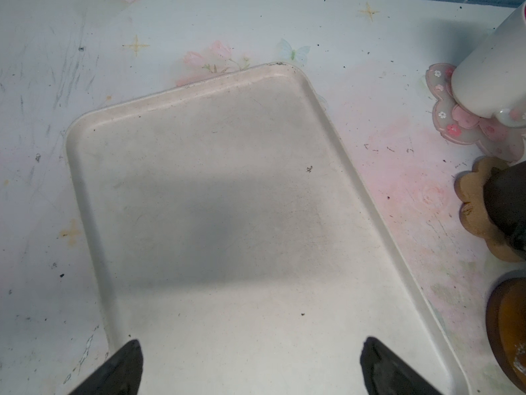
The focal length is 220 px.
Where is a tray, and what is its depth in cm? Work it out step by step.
Location: (251, 270)
Opposite edges: (100, 298), (385, 226)
Size in the image = √((385 − 100)² + (298 − 226)²) = 294 px
Real size ≈ 27.8 cm
Depth = focal length × real size ÷ size in the image = 220 × 27.8 ÷ 294 = 20.8 cm
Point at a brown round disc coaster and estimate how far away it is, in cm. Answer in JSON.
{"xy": [509, 342], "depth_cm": 21.3}
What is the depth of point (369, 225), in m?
0.237
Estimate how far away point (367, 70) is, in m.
0.296
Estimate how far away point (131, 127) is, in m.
0.239
